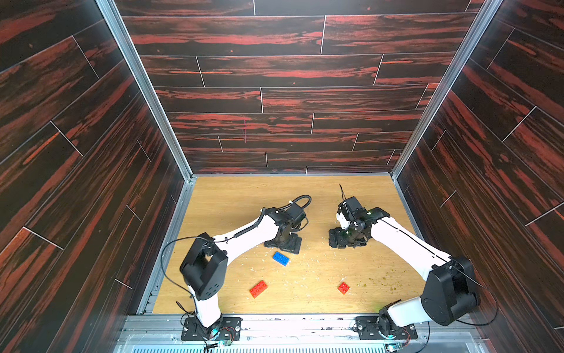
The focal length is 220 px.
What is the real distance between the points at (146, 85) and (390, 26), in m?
0.91
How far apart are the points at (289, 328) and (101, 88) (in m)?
1.00
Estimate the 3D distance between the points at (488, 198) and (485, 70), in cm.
41.9
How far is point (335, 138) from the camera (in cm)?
105.9
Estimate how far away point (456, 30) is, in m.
0.73
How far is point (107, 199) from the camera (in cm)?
69.0
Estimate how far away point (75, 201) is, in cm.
58.5
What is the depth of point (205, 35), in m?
0.73
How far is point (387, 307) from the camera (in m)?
0.66
